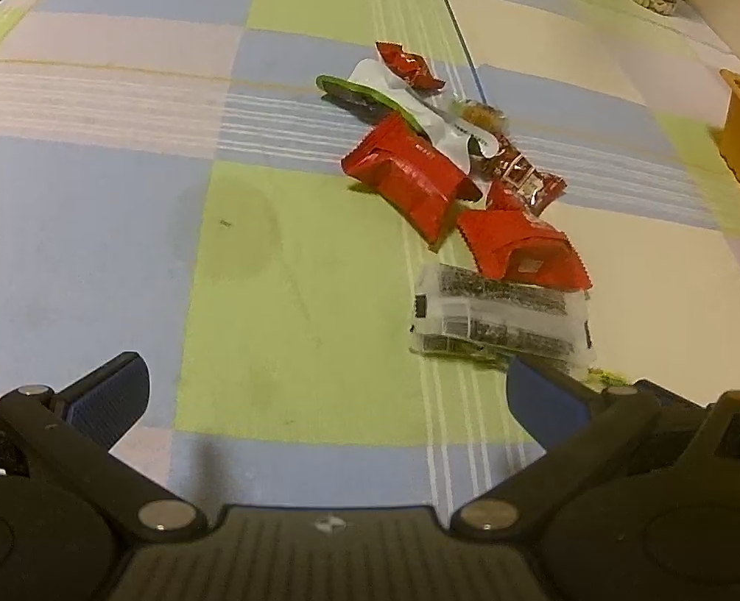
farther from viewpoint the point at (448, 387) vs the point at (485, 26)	The point at (485, 26).
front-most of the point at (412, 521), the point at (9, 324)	The point at (412, 521).
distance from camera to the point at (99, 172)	0.256 meters.
